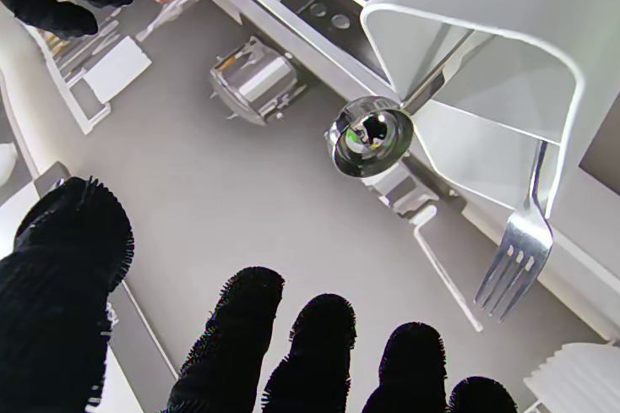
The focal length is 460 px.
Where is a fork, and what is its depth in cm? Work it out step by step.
Location: (525, 244)
Edge pixels: (507, 224), (553, 243)
Apparent size = √((553 - 507)² + (243 - 224)²) = 50 px
Physical size ≈ 2.2 cm
Depth = focal length × physical size / apparent size = 460 × 2.2 / 50 = 20.2 cm
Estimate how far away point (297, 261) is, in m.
0.493
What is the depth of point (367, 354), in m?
0.437
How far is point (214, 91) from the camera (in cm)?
62.8
